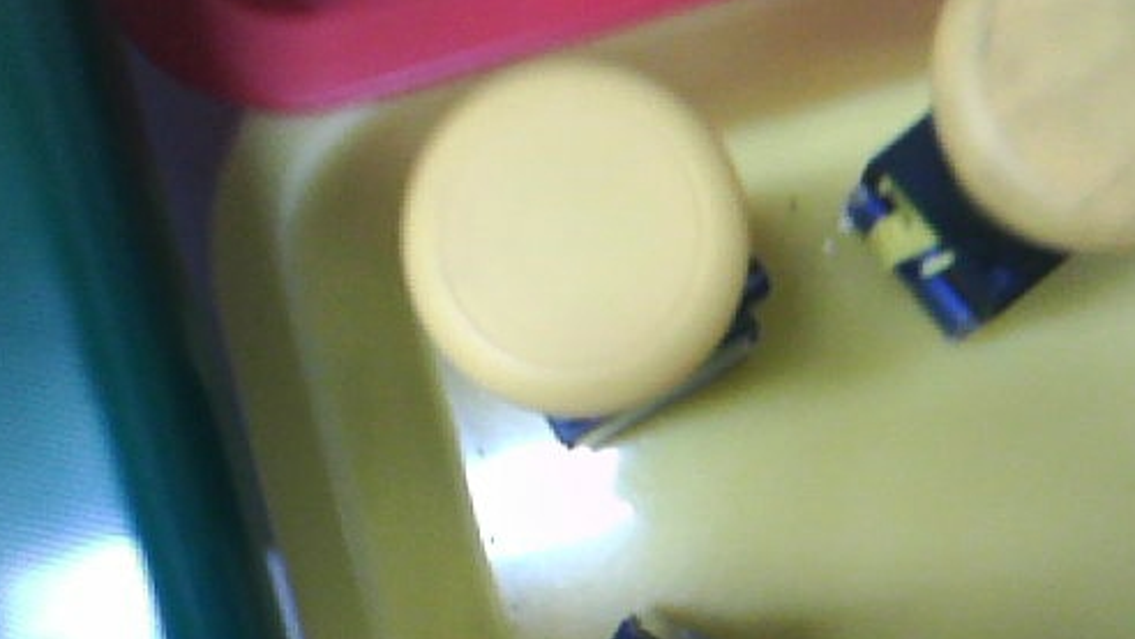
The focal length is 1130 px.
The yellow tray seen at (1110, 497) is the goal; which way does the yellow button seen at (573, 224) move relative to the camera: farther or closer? farther
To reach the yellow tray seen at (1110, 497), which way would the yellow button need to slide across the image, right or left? right
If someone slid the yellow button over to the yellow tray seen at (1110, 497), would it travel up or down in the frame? down
